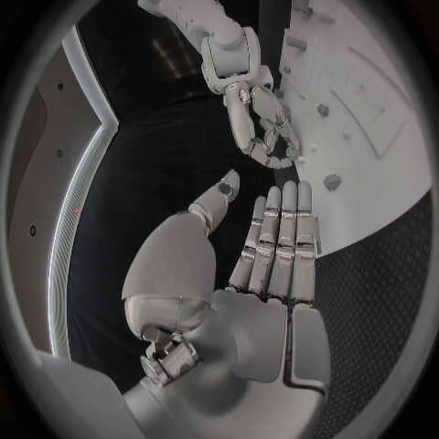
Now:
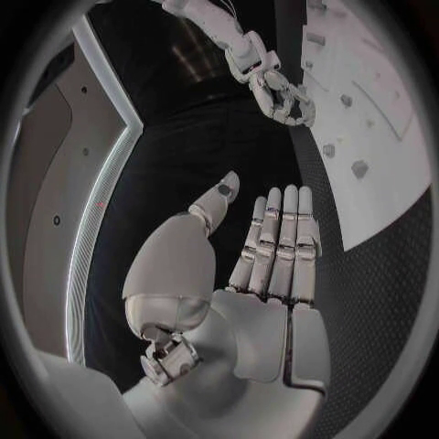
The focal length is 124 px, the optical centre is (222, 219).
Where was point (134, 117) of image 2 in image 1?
[110, 114]
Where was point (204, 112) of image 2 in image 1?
[182, 109]
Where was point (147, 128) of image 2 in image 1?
[123, 126]
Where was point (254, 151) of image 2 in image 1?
[231, 151]
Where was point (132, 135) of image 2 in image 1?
[106, 134]
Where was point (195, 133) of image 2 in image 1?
[172, 131]
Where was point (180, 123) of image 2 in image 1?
[157, 120]
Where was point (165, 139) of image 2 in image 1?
[141, 138]
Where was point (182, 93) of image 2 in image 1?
[160, 90]
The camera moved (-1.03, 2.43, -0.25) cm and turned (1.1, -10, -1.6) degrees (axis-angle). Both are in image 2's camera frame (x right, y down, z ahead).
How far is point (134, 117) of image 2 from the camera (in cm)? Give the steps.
In image 1: (110, 114)
Lens distortion: too large to triangulate
Depth by eye ~ 128.8 cm
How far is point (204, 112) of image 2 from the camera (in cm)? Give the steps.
In image 1: (182, 109)
Lens distortion: too large to triangulate
Depth by eye ~ 124.7 cm
